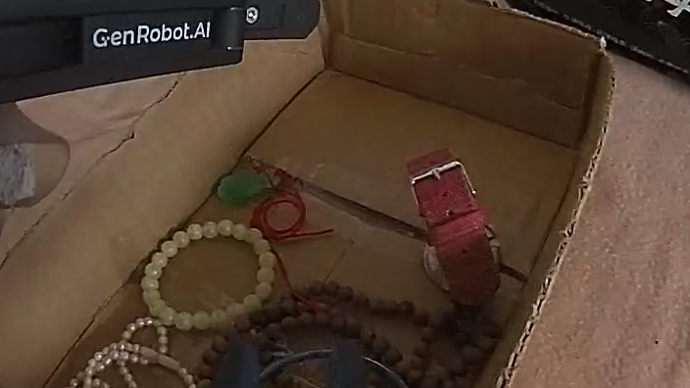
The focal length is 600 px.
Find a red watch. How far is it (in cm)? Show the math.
Pixel: (463, 250)
Edge pixels: (427, 233), (486, 222)
Apparent size = √((486 − 427)² + (233 − 222)²) = 60 px
Real size ≈ 2.0 cm
Depth = focal length × real size / apparent size = 600 × 2.0 / 60 = 20.0 cm
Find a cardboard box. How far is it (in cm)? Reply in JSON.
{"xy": [403, 73], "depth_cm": 31.1}
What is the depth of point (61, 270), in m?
0.241
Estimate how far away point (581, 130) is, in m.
0.262
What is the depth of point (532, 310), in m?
0.163
